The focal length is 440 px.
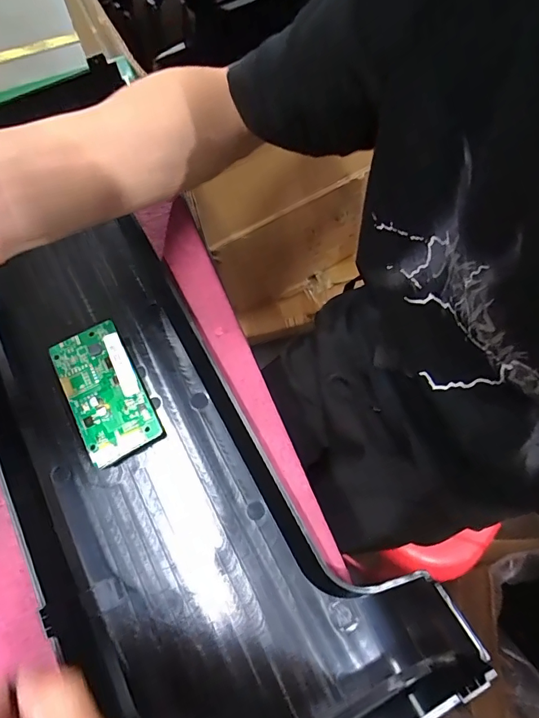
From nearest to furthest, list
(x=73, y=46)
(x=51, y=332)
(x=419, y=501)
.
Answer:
(x=51, y=332), (x=419, y=501), (x=73, y=46)

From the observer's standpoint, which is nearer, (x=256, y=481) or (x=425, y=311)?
(x=256, y=481)

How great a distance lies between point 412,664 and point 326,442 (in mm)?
262

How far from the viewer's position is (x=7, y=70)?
1600 millimetres

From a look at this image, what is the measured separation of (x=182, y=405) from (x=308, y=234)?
546mm

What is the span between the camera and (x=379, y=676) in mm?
248

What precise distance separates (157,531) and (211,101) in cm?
29.2

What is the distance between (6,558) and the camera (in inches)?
10.93

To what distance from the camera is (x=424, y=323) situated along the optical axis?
1.331ft

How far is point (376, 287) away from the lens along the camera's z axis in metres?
0.434

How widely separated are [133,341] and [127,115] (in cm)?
14.5

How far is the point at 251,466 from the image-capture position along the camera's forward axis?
11.50 inches

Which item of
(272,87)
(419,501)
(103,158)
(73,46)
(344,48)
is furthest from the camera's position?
(73,46)

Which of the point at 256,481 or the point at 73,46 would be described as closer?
the point at 256,481

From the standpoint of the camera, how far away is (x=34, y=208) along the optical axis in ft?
0.709

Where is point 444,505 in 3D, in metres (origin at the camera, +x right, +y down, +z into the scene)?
(0.174, 0.146, 0.442)

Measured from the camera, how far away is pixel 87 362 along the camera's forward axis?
0.310m

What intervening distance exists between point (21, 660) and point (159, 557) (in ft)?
0.304

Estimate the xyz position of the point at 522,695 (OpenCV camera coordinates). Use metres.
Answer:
(0.437, 0.579, 0.765)

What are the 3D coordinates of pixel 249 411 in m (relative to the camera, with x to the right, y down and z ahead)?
(-0.014, 0.036, 0.308)

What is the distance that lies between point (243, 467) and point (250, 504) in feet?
0.076

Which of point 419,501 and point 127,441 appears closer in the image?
point 127,441

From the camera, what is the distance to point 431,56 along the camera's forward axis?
25.8cm
